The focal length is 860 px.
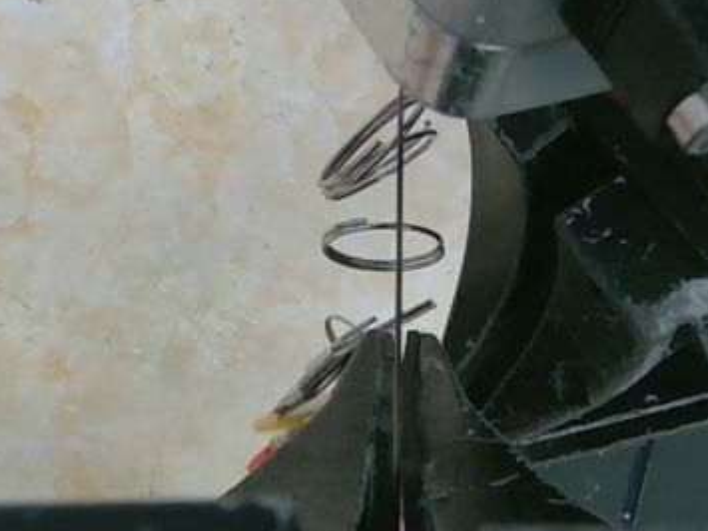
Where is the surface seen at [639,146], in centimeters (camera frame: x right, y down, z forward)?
(4.0, -1.6, 11.7)

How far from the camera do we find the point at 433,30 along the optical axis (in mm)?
74

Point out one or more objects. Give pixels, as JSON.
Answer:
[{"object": "keyring", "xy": [365, 154]}]

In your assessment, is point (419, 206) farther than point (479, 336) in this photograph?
Yes

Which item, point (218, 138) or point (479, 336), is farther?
point (218, 138)

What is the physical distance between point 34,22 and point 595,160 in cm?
33.5

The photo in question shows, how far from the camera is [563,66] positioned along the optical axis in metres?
0.08

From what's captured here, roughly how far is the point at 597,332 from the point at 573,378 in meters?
0.02

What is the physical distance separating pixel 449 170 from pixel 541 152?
0.33 meters

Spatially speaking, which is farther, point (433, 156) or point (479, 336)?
point (433, 156)

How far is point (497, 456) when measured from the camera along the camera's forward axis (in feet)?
0.30

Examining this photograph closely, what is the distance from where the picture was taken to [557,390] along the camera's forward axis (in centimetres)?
15.2

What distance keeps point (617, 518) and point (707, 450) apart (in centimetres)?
6.9

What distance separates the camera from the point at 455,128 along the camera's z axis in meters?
0.46

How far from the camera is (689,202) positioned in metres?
0.11

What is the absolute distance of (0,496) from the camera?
1.096 ft

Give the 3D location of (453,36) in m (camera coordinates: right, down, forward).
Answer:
(0.009, -0.019, 0.072)

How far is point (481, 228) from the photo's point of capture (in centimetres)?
15.9
